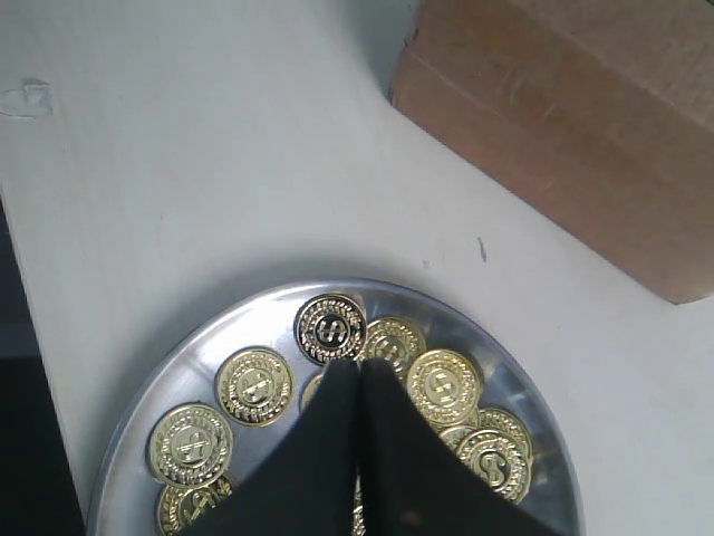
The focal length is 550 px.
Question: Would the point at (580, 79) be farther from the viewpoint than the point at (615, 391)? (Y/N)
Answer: N

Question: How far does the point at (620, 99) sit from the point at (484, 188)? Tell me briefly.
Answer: About 9.6 centimeters apart.

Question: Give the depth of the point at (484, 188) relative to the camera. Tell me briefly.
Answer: It's 30.4 centimeters away.

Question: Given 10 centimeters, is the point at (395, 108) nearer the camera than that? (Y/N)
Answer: N

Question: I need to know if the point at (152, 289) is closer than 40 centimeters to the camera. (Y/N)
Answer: Y

